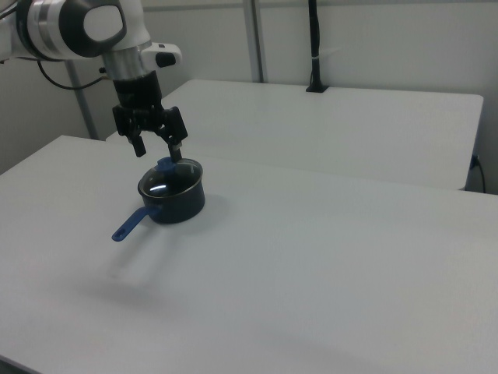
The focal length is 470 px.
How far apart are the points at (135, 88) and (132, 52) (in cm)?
6.1
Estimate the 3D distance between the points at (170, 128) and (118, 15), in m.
0.203
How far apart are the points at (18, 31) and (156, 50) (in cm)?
20.7
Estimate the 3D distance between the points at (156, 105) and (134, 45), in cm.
10.8
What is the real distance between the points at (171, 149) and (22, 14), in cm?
31.4
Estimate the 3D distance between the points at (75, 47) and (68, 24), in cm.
3.2
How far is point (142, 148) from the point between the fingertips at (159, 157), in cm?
4.6
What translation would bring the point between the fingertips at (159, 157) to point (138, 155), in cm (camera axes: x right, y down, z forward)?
-4.3, -0.5, 1.3
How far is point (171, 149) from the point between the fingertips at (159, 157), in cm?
5.8
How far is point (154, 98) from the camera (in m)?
0.821
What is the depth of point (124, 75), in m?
0.779
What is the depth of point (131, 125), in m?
0.869
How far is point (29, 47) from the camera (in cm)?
71.5
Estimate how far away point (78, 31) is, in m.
0.665
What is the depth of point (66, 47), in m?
0.676
